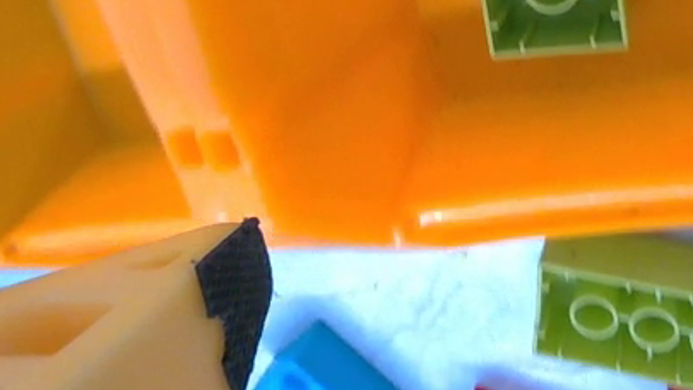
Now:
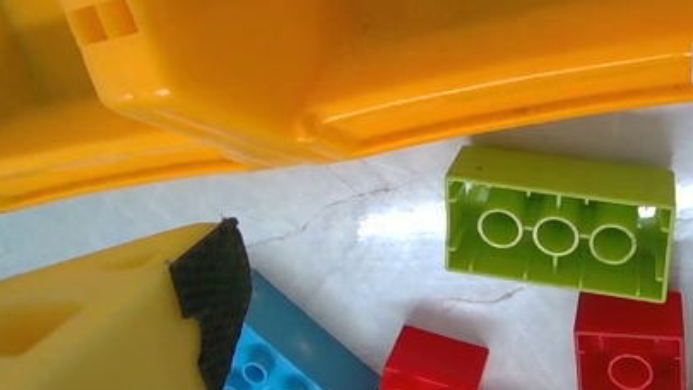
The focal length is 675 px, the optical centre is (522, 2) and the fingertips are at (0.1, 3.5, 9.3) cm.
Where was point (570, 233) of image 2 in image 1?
[669, 327]
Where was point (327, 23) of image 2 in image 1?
[416, 99]
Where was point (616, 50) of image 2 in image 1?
out of view
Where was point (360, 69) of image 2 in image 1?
[457, 158]
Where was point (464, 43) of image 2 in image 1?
[574, 139]
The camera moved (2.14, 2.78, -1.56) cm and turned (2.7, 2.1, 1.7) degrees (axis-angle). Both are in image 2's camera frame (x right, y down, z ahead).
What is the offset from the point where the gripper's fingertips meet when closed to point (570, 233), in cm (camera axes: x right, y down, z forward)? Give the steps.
Match in image 1: (669, 327)
Lens distortion: small
With the camera's turn undone = (669, 327) rotated by (-2.7, -2.1, -1.7) degrees = (657, 360)
Shift in y = 360 - 233 = 127 px
Pixels from centre = 360 - 2 = 358 px
Depth = (focal length · move down - pixels from centre · move ahead) / shift = (675 · 2.78 - 358 · (-1.56)) / 127 = (1876.5 - (-558.48)) / 127 = 2434.98 / 127 = 19.2 cm
Right of the camera = (x - centre x) · depth / focal length = (570 - 522) · 19.2 / 675 = 1.4 cm
Down from the camera = (y - centre y) · depth / focal length = (233 - 2) · 19.2 / 675 = 6.6 cm
Offset = (right, down, depth) - fingertips = (1.4, 6.6, 19.2) - (0.1, 3.5, 9.3) = (1.3, 3.1, 9.9) cm
Would the fingertips close on that exact spot? no
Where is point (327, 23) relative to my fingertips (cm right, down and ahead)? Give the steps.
Match in image 1: (416, 99)
Lens distortion: small
With the camera's turn undone = (416, 99) rotated by (-2.7, -2.1, -1.7) degrees = (393, 136)
Shift in y = 136 - 23 = 113 px
Pixels from centre = 136 - 2 = 134 px
Depth = (focal length · move down - pixels from centre · move ahead) / shift = (675 · 2.78 - 134 · (-1.56)) / 113 = (1876.5 - (-209.04)) / 113 = 2085.54 / 113 = 18.5 cm
Right of the camera = (x - centre x) · depth / focal length = (327 - 522) · 18.5 / 675 = -5.3 cm
Down from the camera = (y - centre y) · depth / focal length = (23 - 2) · 18.5 / 675 = 0.6 cm
Offset = (right, down, depth) - fingertips = (-5.3, 0.6, 18.5) - (0.1, 3.5, 9.3) = (-5.4, -2.9, 9.2) cm
Would the fingertips close on that exact spot? no
